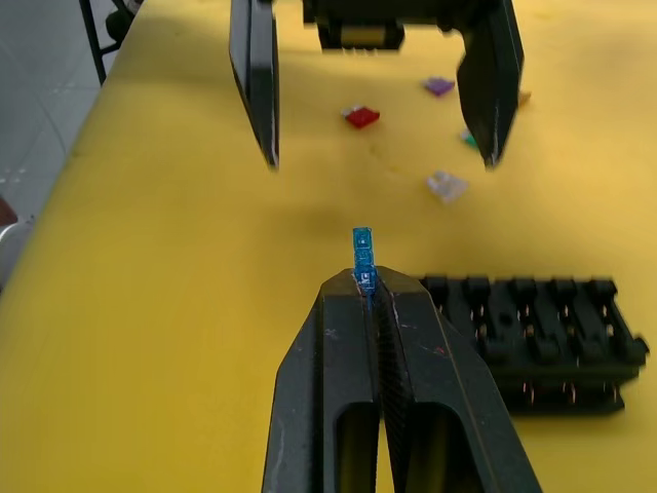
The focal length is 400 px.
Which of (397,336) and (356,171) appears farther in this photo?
(356,171)

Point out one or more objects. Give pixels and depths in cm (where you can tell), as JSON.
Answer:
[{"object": "green fuse", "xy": [466, 139]}, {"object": "purplish fuse", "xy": [439, 86], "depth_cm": 25.9}, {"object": "red fuse", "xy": [359, 116], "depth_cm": 23.5}, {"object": "teal-blue fuse", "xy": [361, 253], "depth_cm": 10.2}, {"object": "pale grey fuse", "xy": [446, 185], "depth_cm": 20.6}]

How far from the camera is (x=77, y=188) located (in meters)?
0.19

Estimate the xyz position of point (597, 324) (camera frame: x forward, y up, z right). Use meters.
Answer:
(0.138, -0.028, 0.095)

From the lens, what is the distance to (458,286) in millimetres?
146

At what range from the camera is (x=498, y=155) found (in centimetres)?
13.4

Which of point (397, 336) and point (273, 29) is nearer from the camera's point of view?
point (397, 336)

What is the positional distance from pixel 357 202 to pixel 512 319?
88 millimetres

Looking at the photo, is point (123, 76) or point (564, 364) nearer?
point (564, 364)

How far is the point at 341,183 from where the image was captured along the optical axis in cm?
20.2

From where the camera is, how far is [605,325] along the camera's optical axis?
0.463 feet

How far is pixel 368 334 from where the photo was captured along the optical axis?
0.225 ft

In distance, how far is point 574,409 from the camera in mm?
136

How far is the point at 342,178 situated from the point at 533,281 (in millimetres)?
101

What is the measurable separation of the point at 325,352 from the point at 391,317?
0.01m

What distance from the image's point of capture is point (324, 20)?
0.16 m

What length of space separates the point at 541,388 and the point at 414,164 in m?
0.12

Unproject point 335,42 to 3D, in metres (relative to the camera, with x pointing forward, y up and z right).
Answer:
(0.166, 0.084, 0.004)
